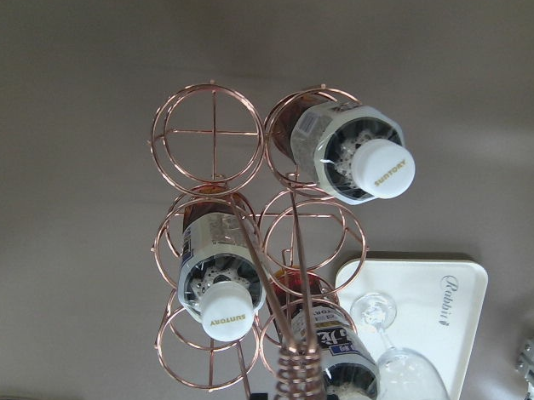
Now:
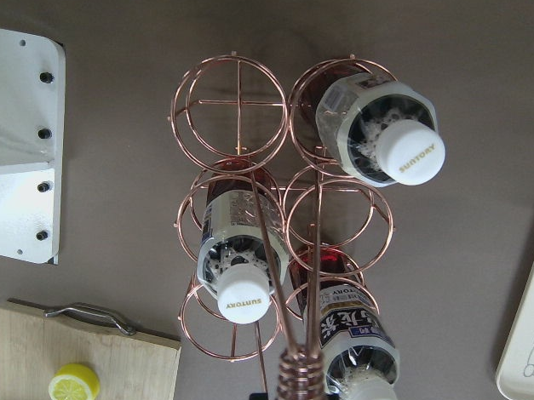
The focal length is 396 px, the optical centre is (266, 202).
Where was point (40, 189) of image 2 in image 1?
out of view
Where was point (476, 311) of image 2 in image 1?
hidden
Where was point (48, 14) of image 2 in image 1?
out of view
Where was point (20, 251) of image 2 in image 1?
out of view
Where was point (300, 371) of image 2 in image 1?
moved
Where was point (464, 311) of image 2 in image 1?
hidden
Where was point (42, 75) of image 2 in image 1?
out of view
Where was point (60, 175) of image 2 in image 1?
out of view
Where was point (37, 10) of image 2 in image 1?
out of view
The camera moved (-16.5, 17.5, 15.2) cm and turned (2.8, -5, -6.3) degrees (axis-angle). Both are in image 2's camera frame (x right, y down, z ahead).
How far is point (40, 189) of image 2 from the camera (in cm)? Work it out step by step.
Match in image 1: out of view, so can't triangulate
Estimated depth ≈ 43.8 cm
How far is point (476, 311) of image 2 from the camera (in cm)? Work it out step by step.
Match in image 1: hidden, so can't triangulate
Estimated depth ≈ 45.2 cm
